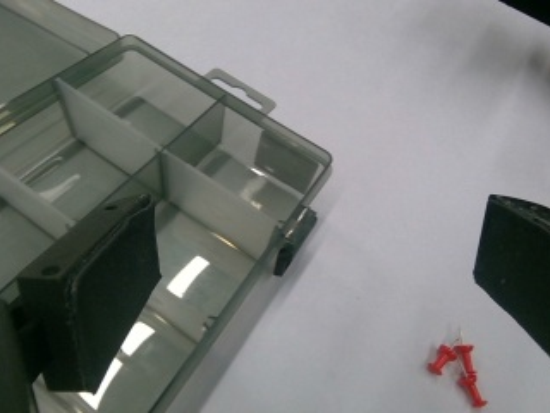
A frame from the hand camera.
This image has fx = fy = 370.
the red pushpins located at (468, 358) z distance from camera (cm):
18
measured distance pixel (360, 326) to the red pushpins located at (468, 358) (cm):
6
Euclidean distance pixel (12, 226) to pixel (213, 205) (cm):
9
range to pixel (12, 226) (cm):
17
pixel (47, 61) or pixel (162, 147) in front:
pixel (162, 147)
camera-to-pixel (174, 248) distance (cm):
19
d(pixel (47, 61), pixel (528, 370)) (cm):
33
